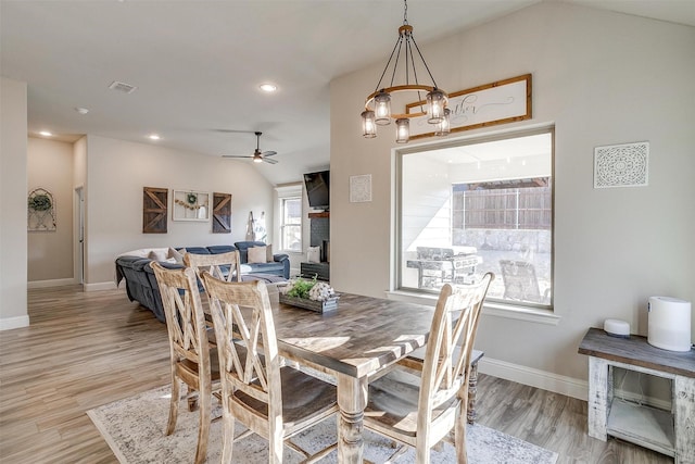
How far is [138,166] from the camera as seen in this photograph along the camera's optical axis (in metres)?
7.14

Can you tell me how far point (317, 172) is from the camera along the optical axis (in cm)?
743

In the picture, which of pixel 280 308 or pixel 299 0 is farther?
pixel 299 0

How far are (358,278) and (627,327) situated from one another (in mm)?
2318

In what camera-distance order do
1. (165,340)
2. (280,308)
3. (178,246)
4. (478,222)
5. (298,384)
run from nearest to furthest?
(298,384), (280,308), (478,222), (165,340), (178,246)

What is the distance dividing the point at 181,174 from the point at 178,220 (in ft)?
3.47

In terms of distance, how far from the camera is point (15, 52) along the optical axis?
346 centimetres

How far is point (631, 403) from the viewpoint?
2293 mm

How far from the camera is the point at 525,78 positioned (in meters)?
2.69

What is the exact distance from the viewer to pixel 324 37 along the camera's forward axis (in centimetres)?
310

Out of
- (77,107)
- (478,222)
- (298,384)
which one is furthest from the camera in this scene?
(77,107)

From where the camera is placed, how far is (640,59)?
2277mm

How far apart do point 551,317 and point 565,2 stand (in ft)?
7.78

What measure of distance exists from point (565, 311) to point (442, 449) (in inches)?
55.5

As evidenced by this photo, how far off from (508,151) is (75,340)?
4.91 metres

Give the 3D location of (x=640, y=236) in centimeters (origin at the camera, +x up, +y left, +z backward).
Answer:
(-3, -197, -228)

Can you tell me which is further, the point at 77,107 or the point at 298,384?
the point at 77,107

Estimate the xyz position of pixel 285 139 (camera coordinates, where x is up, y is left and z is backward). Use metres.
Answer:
(1.87, 1.26, -6.86)

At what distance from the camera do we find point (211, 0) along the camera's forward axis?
2598 mm

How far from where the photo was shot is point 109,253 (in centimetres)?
677

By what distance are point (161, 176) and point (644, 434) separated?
838 centimetres

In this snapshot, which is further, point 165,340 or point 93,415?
point 165,340

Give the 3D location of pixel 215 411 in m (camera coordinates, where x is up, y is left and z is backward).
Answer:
(-1.25, 0.92, -2.36)
